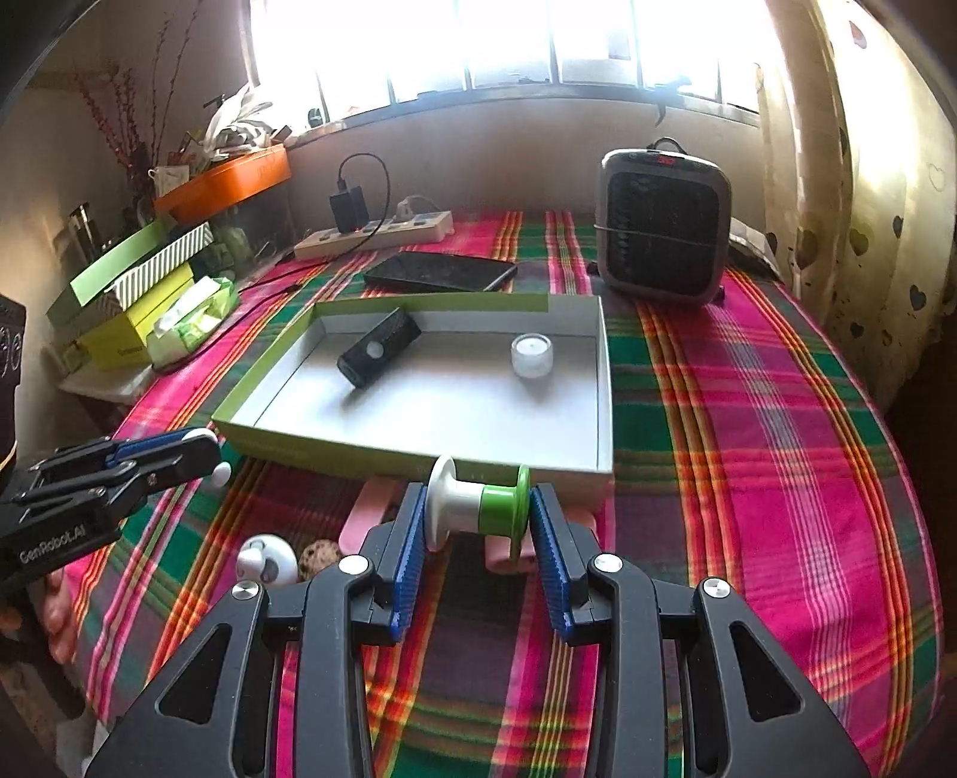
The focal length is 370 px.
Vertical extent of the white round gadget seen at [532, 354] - 2 cm
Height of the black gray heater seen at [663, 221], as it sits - 13 cm
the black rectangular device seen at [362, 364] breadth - 3 cm
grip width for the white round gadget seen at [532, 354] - 3 cm
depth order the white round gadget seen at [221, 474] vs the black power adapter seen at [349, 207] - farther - the black power adapter
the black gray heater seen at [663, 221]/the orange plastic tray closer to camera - the black gray heater
